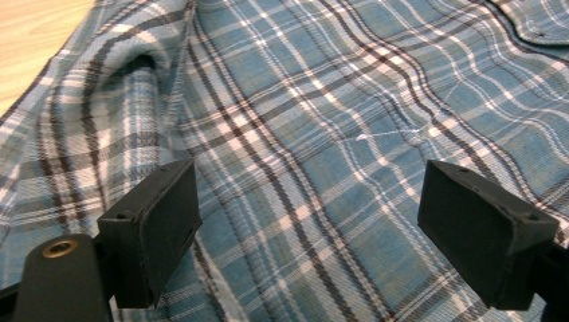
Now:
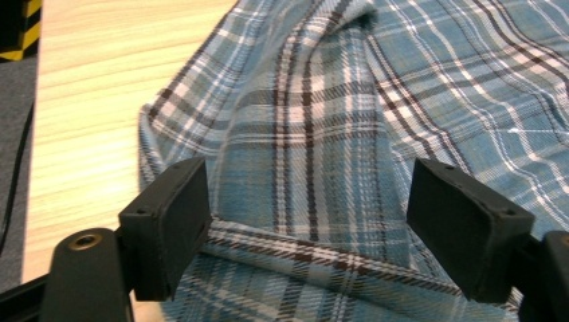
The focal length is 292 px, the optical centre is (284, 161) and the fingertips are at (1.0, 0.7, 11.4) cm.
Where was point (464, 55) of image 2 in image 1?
[315, 64]
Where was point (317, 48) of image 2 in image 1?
[95, 101]
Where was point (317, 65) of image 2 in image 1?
[102, 117]
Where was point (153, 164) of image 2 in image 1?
out of view
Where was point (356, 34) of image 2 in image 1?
[141, 76]
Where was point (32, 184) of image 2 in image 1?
out of view
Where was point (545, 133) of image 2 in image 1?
[391, 134]
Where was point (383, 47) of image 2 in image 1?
[231, 68]
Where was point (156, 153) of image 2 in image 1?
out of view
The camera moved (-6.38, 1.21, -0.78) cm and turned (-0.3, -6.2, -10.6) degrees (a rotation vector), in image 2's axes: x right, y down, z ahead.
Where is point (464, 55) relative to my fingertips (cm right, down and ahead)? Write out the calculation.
In image 1: (315, 64)
Lens distortion: small
Corrected for the turn = (315, 64) rotated by (0.3, 6.2, 10.6) degrees = (365, 71)
Parallax in x = 365 - 464 = -99 px
Pixels from centre = 365 - 284 = 81 px
Depth = (focal length × move right - pixels from centre × move ahead) / parallax = (292 × (-6.38) - 81 × (-0.78)) / (-99) = (-1862.96 - (-63.18)) / (-99) = -1799.78 / (-99) = 18.2 cm
Right of the camera = (x - centre x) × depth / focal length = (464 - 284) × 18.2 / 292 = 11.2 cm
Down from the camera = (y - centre y) × depth / focal length = (55 - 161) × 18.2 / 292 = -6.6 cm
From the fingertips = (right, down, depth) - fingertips = (11.2, -6.6, 18.2) - (1.0, 0.7, 11.4) = (10.2, -7.3, 6.8) cm
Between the fingers? no
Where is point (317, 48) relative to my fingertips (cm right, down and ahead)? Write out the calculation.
In image 1: (95, 101)
Lens distortion: small
Corrected for the turn = (95, 101) rotated by (0.3, 6.2, 10.6) degrees = (150, 74)
Parallax in x = 150 - 317 = -167 px
Pixels from centre = 150 - 284 = -134 px
Depth = (focal length × move right - pixels from centre × move ahead) / parallax = (292 × (-6.38) - (-134) × (-0.78)) / (-167) = (-1862.96 - 104.52) / (-167) = -1967.48 / (-167) = 11.8 cm
Right of the camera = (x - centre x) × depth / focal length = (317 - 284) × 11.8 / 292 = 1.3 cm
Down from the camera = (y - centre y) × depth / focal length = (48 - 161) × 11.8 / 292 = -4.6 cm
From the fingertips = (right, down, depth) - fingertips = (1.3, -4.6, 11.8) - (1.0, 0.7, 11.4) = (0.3, -5.3, 0.4) cm
Between the fingers? no
